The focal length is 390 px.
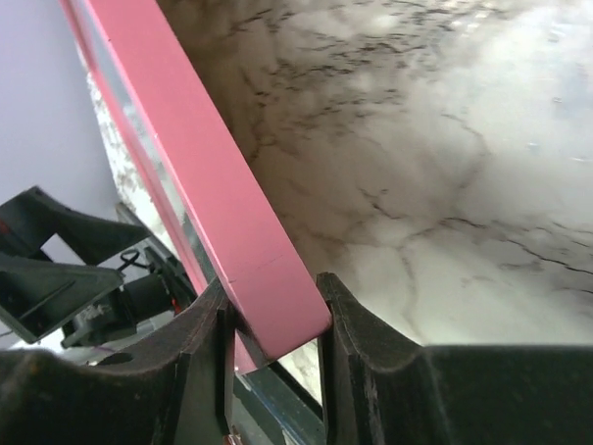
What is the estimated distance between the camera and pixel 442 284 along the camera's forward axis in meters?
0.168

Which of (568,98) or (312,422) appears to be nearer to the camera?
(568,98)

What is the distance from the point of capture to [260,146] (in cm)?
25.6

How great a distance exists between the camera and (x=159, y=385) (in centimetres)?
4.9

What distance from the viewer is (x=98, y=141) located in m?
0.725

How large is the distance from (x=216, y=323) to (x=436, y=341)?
126 millimetres

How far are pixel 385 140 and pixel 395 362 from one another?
122mm

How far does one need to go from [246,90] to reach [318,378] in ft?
0.715

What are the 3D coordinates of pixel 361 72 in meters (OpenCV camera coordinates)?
(0.028, -0.066, 0.168)

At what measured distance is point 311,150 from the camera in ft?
0.702

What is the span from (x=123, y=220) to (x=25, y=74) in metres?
0.295

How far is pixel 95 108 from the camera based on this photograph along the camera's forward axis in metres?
0.652

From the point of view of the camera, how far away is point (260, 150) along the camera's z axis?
0.257 meters

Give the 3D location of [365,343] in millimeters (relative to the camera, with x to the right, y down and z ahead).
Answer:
(14, 25, 79)

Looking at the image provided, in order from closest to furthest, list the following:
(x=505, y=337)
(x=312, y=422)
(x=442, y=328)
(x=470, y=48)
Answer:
1. (x=470, y=48)
2. (x=505, y=337)
3. (x=442, y=328)
4. (x=312, y=422)

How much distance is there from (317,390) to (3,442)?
301 millimetres

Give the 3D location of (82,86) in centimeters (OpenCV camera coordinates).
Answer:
(-37.9, -24.1, 68.1)

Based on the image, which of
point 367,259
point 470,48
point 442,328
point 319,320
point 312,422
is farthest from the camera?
point 312,422

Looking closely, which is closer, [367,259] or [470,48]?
[470,48]

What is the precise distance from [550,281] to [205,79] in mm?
258

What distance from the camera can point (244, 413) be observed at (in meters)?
0.490

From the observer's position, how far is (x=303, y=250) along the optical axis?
0.833 feet

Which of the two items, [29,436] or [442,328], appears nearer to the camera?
[29,436]
